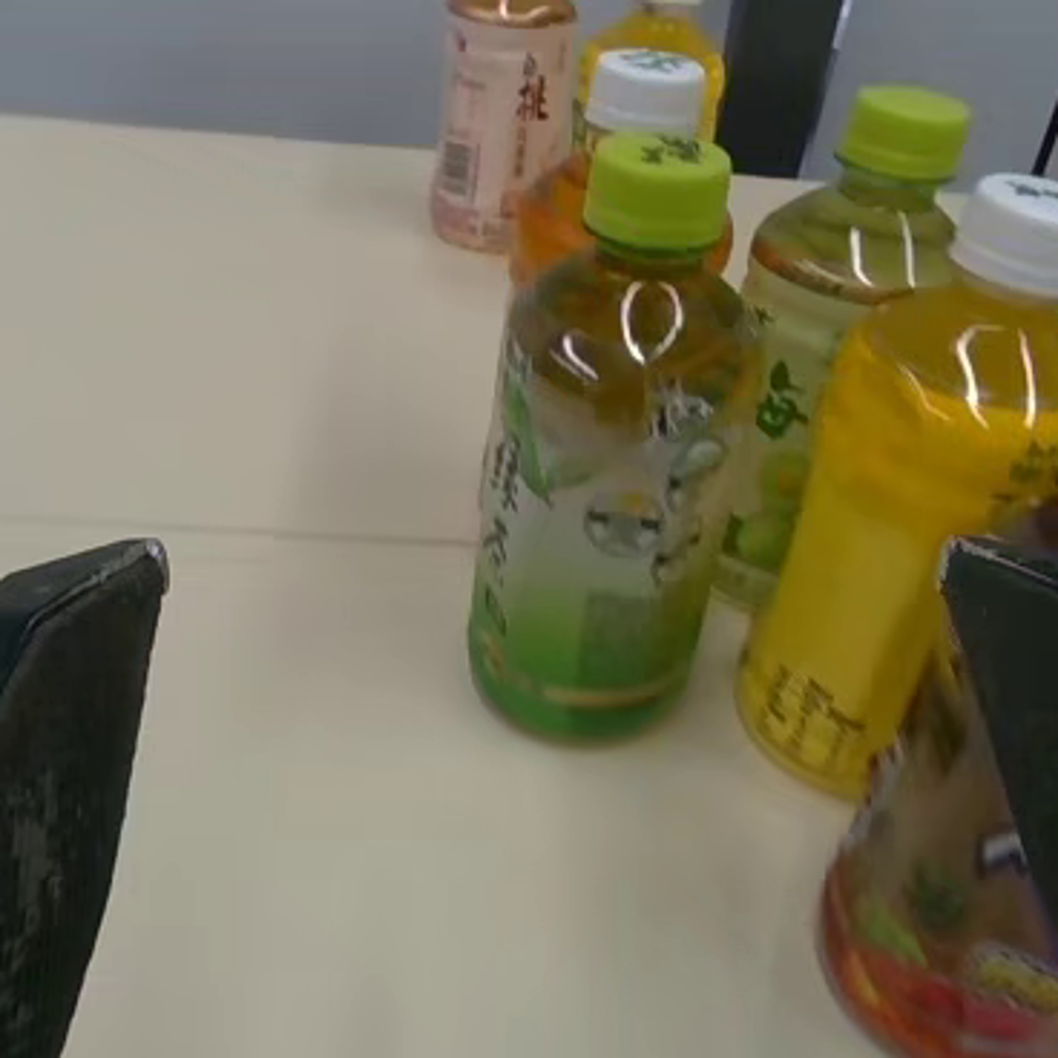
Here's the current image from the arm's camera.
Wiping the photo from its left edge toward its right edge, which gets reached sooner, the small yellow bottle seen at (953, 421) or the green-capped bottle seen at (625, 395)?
The green-capped bottle

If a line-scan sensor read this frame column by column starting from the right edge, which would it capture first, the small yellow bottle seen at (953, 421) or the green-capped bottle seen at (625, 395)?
The small yellow bottle

